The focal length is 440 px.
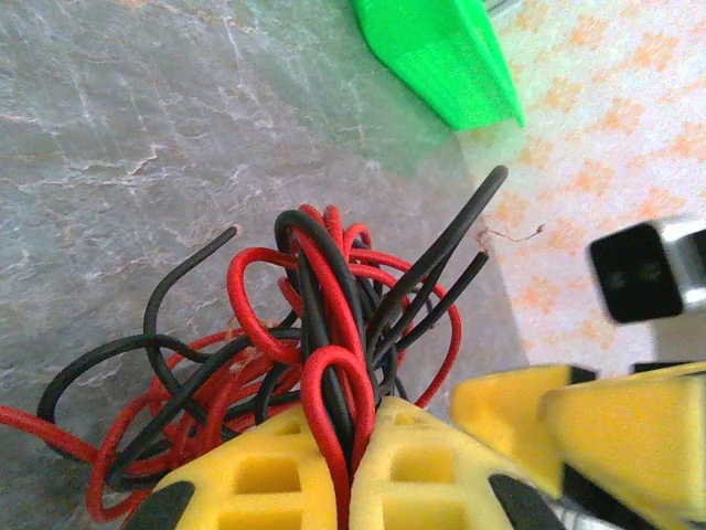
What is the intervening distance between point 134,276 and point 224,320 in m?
0.040

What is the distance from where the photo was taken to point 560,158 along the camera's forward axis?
26.02 inches

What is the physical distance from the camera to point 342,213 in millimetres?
283

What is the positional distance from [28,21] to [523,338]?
2.244ft

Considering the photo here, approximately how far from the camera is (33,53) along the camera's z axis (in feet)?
0.459

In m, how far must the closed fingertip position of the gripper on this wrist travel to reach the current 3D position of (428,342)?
0.247

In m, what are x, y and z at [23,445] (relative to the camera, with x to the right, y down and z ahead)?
(-0.080, 0.044, 0.106)

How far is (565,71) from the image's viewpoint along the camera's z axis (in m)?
0.662

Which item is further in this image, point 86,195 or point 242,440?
point 86,195

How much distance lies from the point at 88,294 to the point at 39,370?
0.026m

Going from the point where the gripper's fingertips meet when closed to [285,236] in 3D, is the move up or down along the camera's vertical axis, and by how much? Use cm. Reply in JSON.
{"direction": "up", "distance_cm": 4.1}

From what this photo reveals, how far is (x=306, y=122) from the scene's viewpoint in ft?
0.917

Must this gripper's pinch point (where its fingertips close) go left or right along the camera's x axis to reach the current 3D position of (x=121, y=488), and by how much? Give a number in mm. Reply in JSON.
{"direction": "left", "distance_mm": 59}

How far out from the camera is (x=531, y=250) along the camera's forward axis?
67.8cm

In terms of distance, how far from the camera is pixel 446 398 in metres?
0.326

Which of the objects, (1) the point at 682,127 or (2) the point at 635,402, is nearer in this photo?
(2) the point at 635,402

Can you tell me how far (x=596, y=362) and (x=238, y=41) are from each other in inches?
24.71

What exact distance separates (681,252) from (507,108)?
450mm

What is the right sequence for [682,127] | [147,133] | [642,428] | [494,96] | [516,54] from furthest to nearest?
[516,54] > [682,127] > [494,96] > [147,133] > [642,428]

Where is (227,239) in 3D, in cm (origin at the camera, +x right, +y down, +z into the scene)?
(-5.0, -1.1, 18.1)

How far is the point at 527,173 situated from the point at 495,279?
0.682 ft

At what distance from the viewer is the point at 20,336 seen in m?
0.113

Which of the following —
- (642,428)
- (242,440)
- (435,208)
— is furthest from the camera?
(435,208)

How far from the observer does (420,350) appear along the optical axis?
1.037ft

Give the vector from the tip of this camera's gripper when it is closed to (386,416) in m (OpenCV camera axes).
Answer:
(0.006, -0.006, -0.010)

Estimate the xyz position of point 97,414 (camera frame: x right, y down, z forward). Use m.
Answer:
(-0.071, 0.042, 0.123)

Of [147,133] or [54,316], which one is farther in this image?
[147,133]
